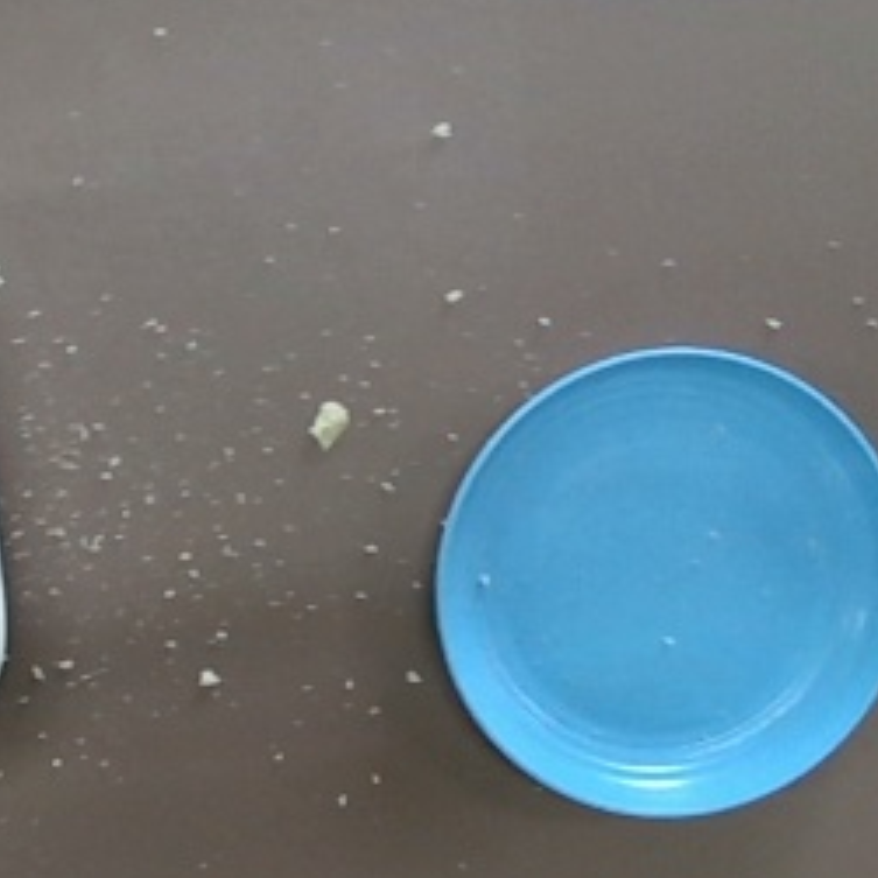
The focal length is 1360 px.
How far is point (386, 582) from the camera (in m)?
0.586
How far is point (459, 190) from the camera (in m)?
0.570
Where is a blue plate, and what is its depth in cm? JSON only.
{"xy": [669, 582], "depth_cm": 57.8}
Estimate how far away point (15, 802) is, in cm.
59.5
